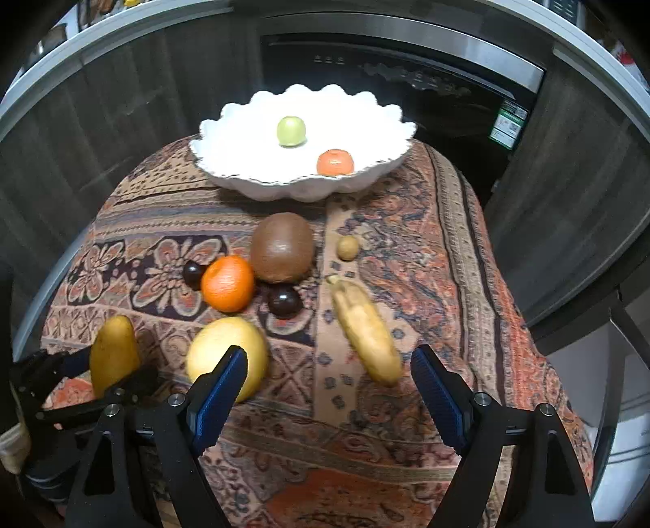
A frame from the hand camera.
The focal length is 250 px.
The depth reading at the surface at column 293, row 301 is 20 cm.
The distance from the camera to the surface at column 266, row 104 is 33 cm.
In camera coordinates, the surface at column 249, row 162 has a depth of 31 cm.
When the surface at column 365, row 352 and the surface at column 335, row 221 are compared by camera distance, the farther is the surface at column 335, row 221.
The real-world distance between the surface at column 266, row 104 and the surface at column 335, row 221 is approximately 26 cm.
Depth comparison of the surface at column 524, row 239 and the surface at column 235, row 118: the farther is the surface at column 524, row 239.
